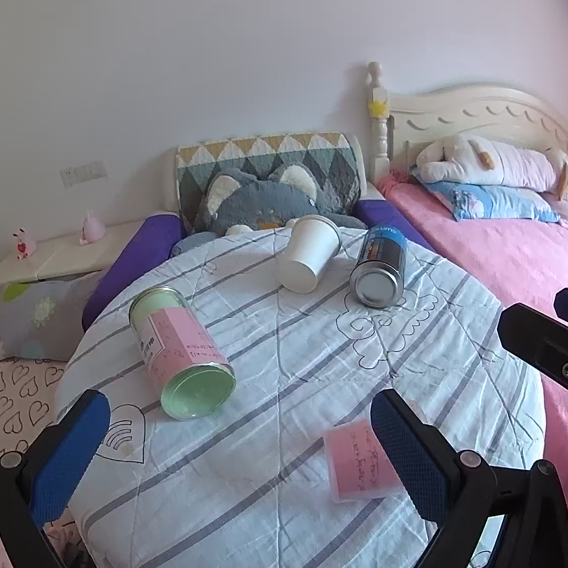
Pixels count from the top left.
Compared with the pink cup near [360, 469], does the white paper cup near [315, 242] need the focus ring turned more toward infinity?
yes
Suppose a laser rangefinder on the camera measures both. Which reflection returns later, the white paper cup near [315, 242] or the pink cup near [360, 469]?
the white paper cup
